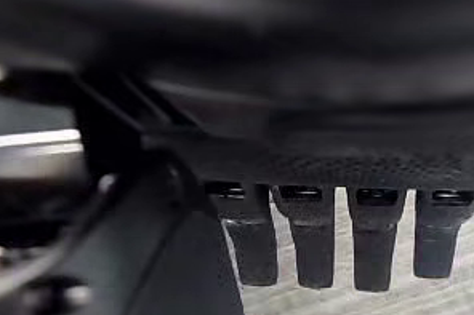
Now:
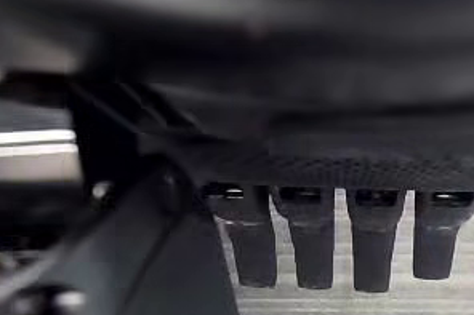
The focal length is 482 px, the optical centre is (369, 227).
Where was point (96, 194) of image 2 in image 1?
on the gripper
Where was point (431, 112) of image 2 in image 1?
on the gripper
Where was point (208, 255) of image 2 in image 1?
on the gripper
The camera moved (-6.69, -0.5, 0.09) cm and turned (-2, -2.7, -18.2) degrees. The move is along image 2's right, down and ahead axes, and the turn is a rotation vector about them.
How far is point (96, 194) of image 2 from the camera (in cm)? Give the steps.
In image 1: it moves with the camera, so can't triangulate
Estimated depth ~ 5.5 cm
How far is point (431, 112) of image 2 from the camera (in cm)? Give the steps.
In image 1: it moves with the camera, so can't triangulate
Estimated depth ~ 6.5 cm
